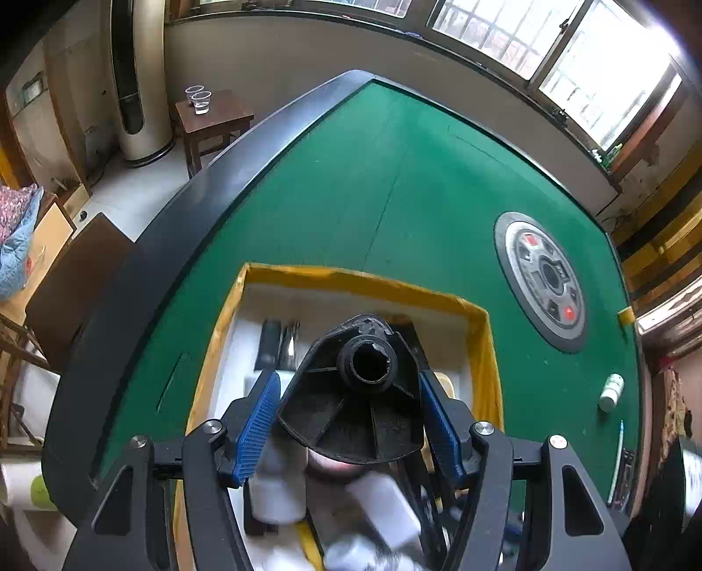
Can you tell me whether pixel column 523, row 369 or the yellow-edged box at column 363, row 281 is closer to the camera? The yellow-edged box at column 363, row 281
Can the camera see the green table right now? Yes
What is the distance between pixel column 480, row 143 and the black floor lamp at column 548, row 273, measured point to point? I can't see the black floor lamp here.
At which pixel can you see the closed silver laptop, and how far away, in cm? I don't see the closed silver laptop anywhere in the frame.
